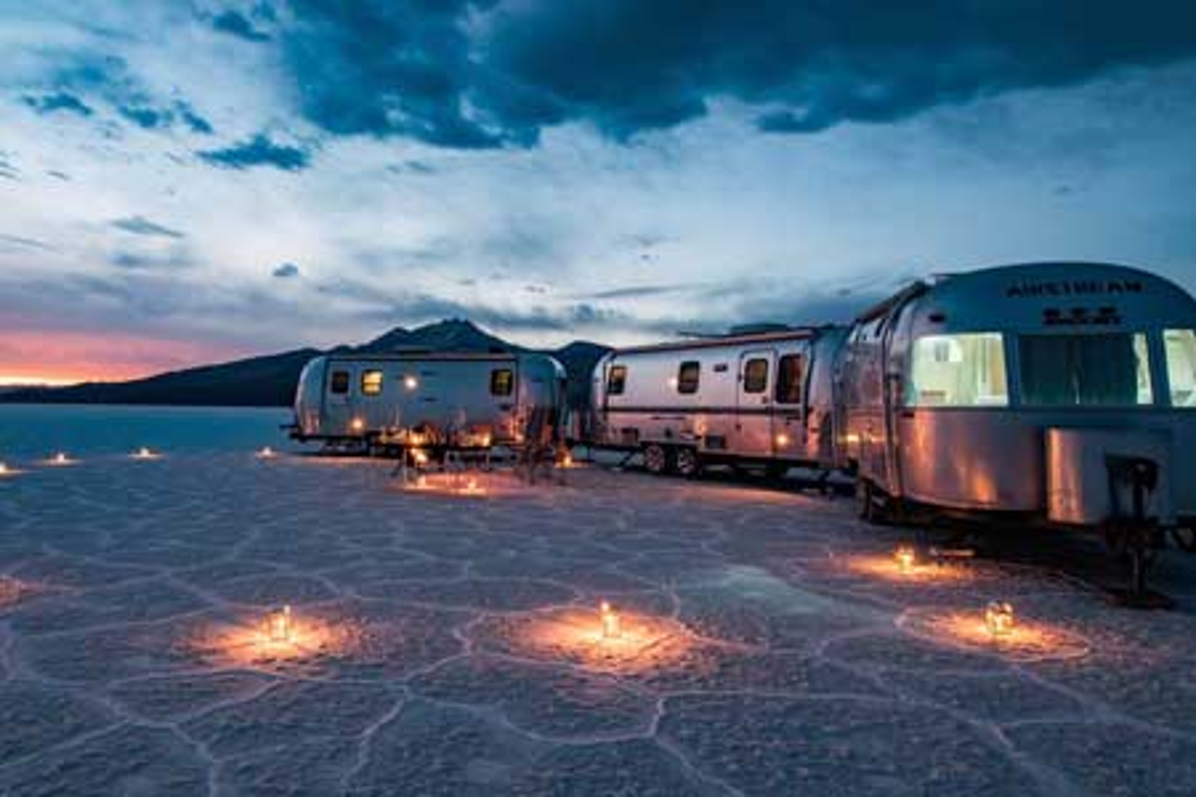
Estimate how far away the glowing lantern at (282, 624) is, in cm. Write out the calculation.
Opposite edges: (285, 605), (285, 642)
Actual size ≈ 25.8 cm
Apparent size = 642 - 605 = 37 px
Focal length ≈ 700 px
Distance = focal length · actual size / apparent size = 700 · 25.8 / 37 = 488.1 cm
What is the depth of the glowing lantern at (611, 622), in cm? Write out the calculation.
Opposite edges: (605, 600), (606, 640)
Actual size ≈ 28.4 cm
Apparent size = √((606 - 605)² + (640 - 600)²) = 40 px
Distance = focal length · actual size / apparent size = 700 · 28.4 / 40 = 497.0 cm
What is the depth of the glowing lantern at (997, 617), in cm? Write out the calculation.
Opposite edges: (998, 600), (998, 639)
Actual size ≈ 28.2 cm
Apparent size = 639 - 600 = 39 px
Distance = focal length · actual size / apparent size = 700 · 28.2 / 39 = 506.2 cm
